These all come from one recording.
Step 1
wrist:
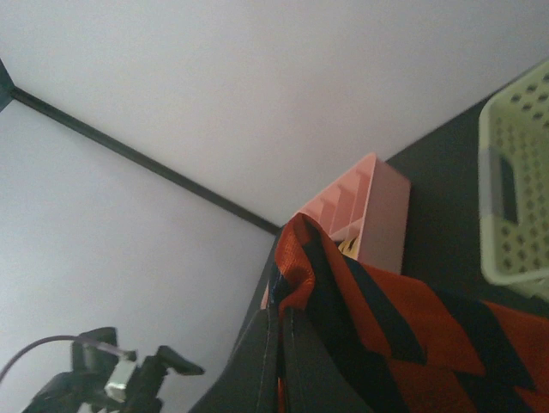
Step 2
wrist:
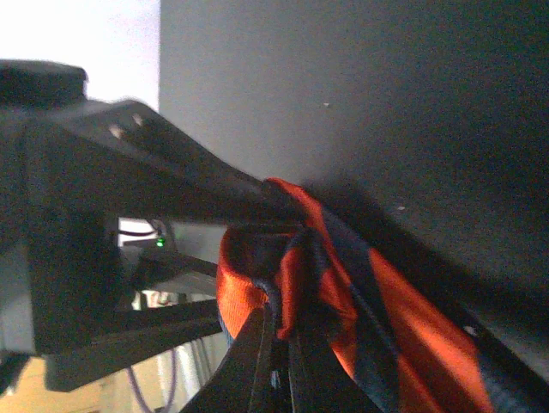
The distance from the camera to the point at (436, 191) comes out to 8 centimeters.
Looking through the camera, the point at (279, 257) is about 11 centimeters away.
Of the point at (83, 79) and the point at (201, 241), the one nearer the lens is the point at (83, 79).
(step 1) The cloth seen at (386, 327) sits 11 centimeters from the camera.
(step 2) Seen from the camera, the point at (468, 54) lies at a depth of 7 centimeters.
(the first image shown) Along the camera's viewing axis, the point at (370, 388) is 10 centimeters out.
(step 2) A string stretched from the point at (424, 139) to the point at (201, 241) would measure 27 centimeters.
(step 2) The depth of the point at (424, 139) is 8 centimeters.
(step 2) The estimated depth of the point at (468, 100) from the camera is 7 centimeters.
